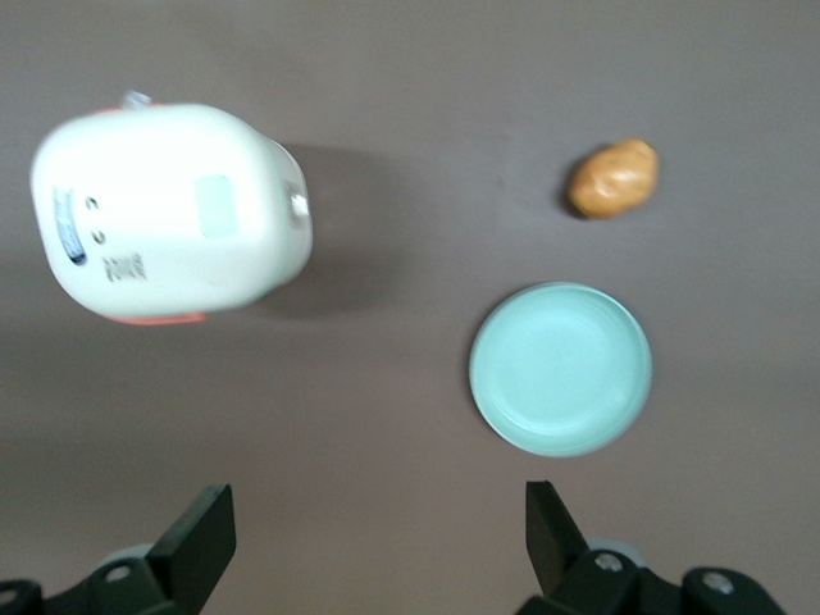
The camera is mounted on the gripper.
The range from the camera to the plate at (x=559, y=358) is 56 cm.
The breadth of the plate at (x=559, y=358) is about 20 cm.
